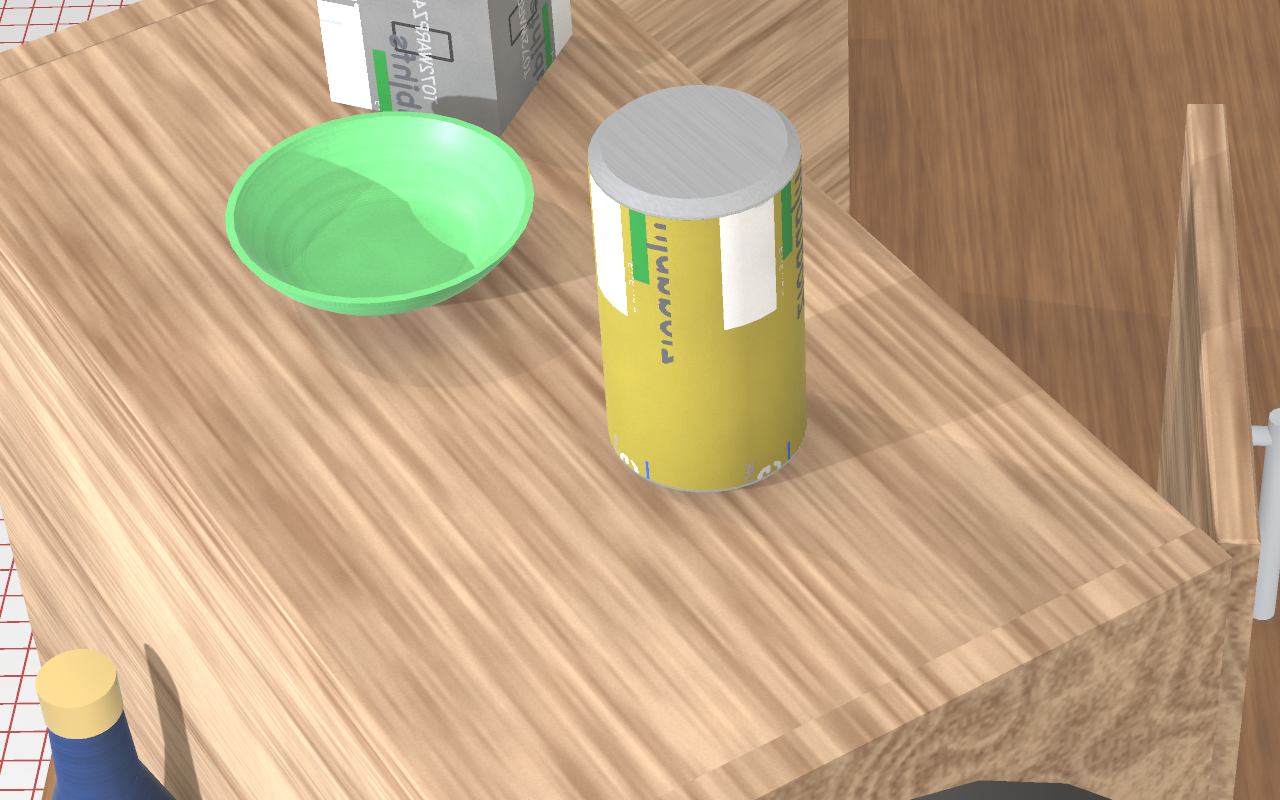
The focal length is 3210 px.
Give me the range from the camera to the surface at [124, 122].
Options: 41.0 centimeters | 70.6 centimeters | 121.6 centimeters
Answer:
121.6 centimeters
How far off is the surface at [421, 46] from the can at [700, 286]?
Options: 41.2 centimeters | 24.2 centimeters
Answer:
24.2 centimeters
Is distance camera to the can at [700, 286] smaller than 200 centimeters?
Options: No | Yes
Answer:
Yes
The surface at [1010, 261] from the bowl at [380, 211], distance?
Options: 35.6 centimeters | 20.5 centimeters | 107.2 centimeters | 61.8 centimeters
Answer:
61.8 centimeters
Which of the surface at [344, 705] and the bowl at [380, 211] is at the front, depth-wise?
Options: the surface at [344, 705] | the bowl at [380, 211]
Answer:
the surface at [344, 705]
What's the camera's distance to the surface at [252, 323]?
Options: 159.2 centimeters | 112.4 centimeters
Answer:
112.4 centimeters
